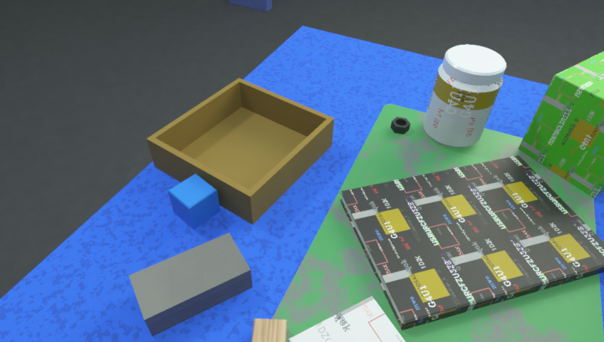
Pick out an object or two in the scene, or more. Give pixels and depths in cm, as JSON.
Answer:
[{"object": "block", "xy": [190, 283], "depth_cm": 33.0}, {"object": "tray", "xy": [243, 146], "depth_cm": 48.4}, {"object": "cube", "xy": [194, 201], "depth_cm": 38.4}, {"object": "book", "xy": [469, 239], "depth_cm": 38.3}]

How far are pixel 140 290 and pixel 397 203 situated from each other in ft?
0.784

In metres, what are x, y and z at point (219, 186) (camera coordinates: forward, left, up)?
(0.401, 0.077, -0.014)

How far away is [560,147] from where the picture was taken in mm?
450

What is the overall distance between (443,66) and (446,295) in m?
0.240

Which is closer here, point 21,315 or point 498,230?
point 21,315

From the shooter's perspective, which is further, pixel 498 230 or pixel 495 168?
pixel 495 168

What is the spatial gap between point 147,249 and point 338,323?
0.194 meters

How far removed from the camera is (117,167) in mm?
1652

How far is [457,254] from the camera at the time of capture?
371 millimetres

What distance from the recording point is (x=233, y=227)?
404mm

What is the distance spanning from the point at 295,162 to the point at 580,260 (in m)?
0.267

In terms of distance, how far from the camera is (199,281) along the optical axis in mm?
332

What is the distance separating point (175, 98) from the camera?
198.9cm

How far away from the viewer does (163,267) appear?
1.115 ft

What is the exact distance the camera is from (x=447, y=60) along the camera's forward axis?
0.443 metres

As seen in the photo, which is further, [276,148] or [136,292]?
[276,148]

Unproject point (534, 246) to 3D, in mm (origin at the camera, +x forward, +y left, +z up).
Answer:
(379, -206, -67)
